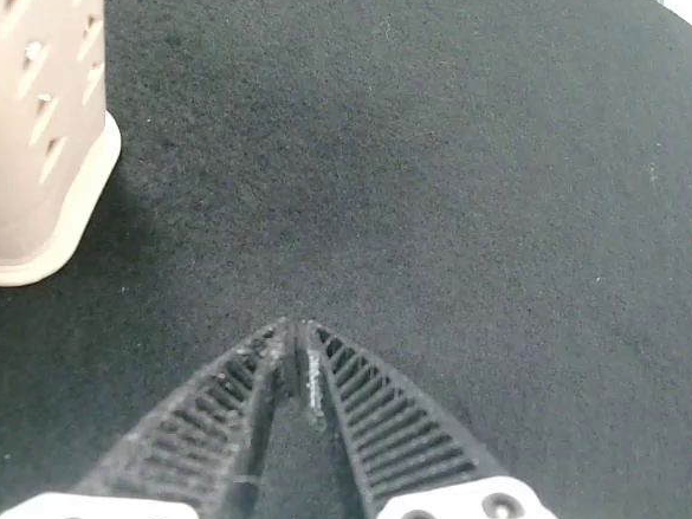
Seen from the camera, point (498, 396) lies at a depth of 9.1 inches.
The picture puts point (614, 298) at a depth of 10.7 inches.
From the viewpoint of this photo, point (686, 501) is 9.4 inches away.
